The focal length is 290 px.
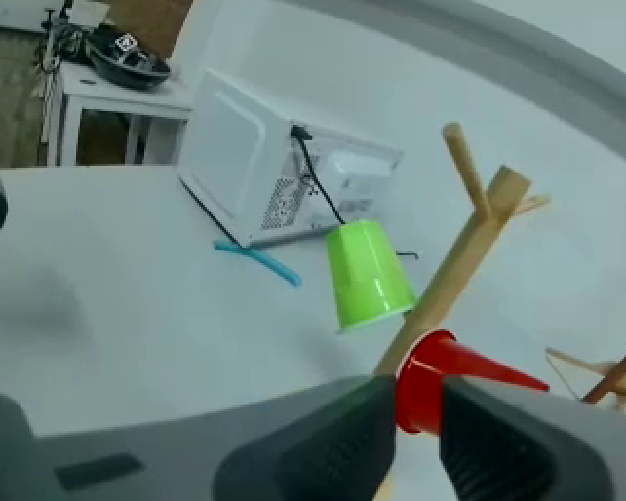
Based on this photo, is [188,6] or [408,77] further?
[188,6]

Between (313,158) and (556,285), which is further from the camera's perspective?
(556,285)

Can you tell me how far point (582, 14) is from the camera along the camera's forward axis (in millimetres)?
393

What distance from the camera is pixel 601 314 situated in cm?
58.5

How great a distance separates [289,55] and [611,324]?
1.61m

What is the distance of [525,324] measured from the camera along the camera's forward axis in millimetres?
743

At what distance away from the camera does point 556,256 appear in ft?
2.15

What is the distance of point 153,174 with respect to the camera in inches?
26.82

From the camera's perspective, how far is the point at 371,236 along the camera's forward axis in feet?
0.74

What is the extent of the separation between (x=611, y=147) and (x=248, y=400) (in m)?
0.99

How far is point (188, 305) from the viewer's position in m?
0.43

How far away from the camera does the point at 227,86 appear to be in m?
0.53

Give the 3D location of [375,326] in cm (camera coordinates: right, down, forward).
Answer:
(10.7, 13.9, 52.4)

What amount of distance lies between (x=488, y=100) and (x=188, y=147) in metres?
0.82

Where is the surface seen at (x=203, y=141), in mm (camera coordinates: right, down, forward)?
(-229, -213, 599)

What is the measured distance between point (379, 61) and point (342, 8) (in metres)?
0.33

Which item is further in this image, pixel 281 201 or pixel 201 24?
pixel 201 24

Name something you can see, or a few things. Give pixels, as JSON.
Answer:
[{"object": "red cup", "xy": [435, 381]}]
